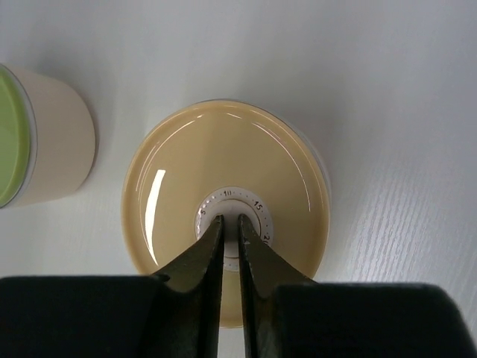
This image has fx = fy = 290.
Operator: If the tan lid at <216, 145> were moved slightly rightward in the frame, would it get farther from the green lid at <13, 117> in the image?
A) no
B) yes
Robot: B) yes
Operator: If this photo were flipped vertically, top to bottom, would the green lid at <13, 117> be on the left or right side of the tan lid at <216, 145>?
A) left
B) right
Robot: A) left
